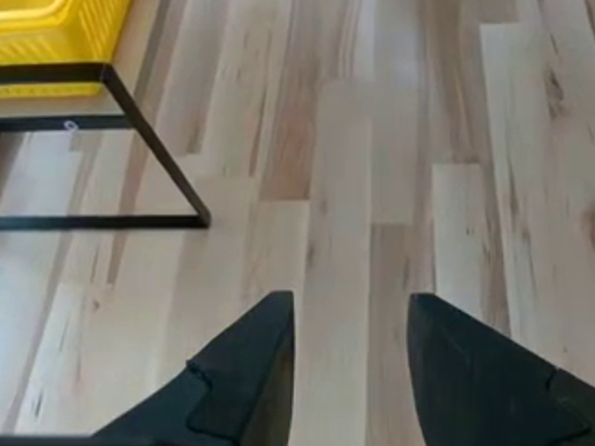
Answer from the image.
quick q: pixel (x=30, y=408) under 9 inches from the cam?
No.
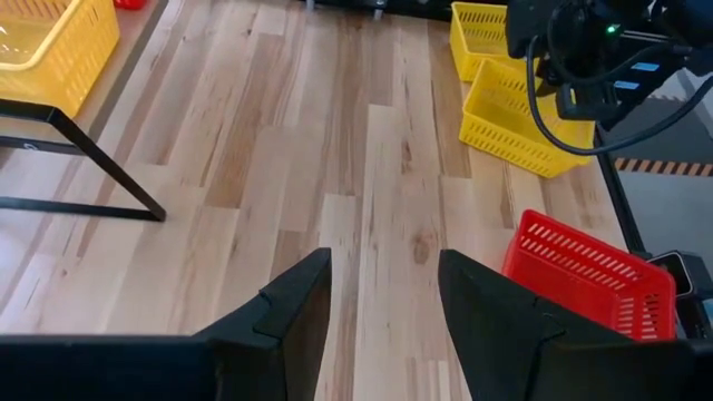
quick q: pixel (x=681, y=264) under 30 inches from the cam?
Yes.
